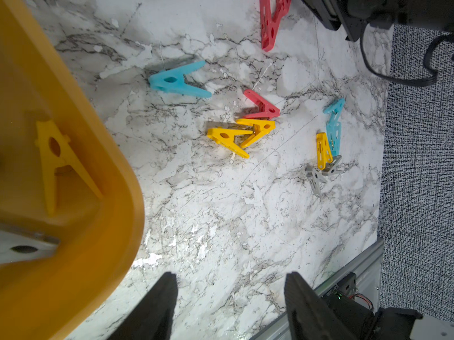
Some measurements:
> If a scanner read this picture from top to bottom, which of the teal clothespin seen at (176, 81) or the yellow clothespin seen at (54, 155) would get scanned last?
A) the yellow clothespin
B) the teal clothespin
A
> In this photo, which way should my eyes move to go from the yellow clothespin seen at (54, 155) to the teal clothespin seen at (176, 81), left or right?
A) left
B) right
B
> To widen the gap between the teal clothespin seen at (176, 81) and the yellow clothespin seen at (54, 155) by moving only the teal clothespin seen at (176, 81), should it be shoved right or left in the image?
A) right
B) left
A
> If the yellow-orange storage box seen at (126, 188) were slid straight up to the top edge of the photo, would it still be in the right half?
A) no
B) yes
A
